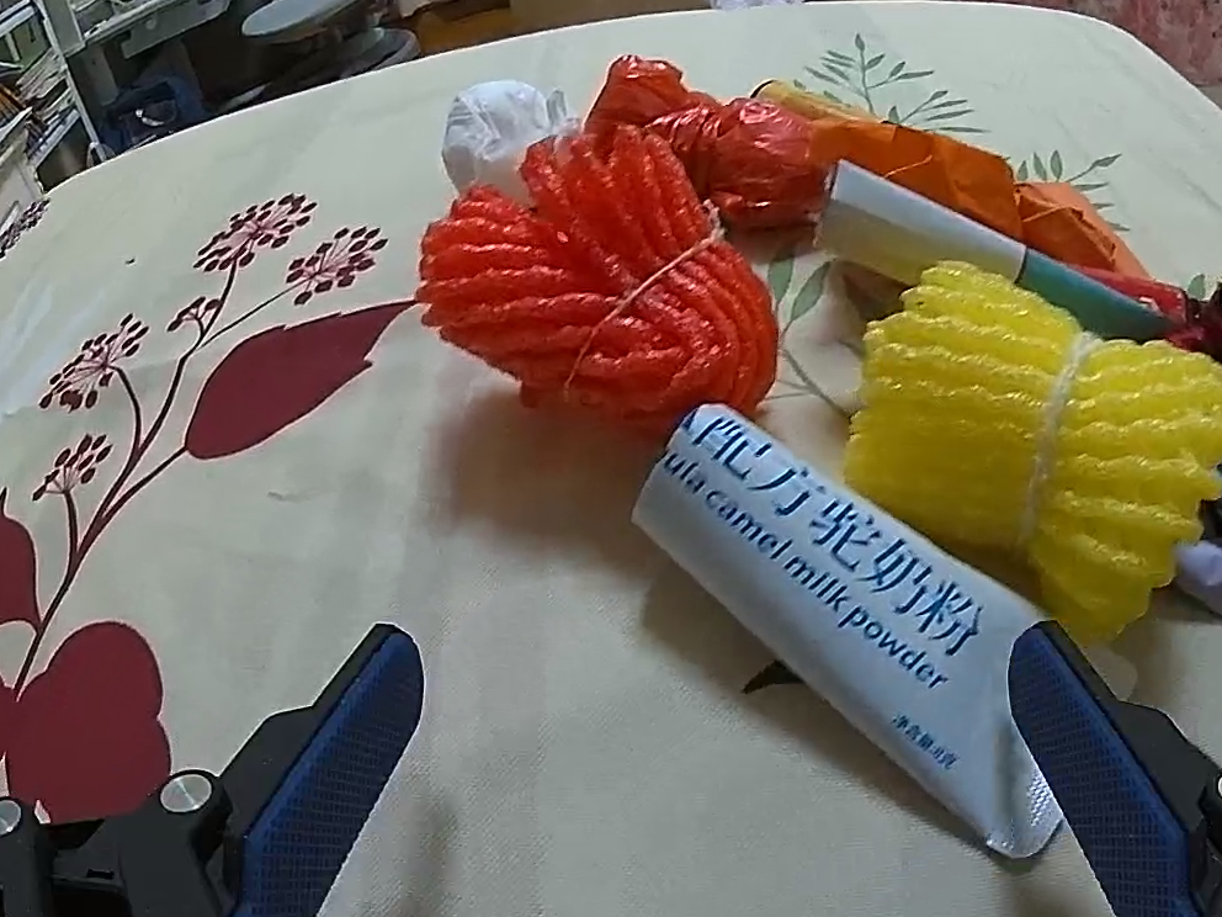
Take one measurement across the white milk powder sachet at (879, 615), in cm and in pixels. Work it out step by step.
Physical span ≈ 3.1 cm
Opposite edges: (813, 689), (939, 549)
Span in pixels = sqrt((939 - 813)^2 + (689 - 549)^2) = 188 px
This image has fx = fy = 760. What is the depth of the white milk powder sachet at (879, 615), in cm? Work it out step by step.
Distance = focal length * physical span / span in pixels = 760 * 3.1 / 188 = 12.5 cm
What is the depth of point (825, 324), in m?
0.191
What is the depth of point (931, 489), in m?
0.130
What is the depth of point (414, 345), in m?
0.198
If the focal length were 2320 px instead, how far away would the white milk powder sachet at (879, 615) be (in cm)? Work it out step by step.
Distance = focal length * physical span / span in pixels = 2320 * 3.1 / 188 = 38.3 cm
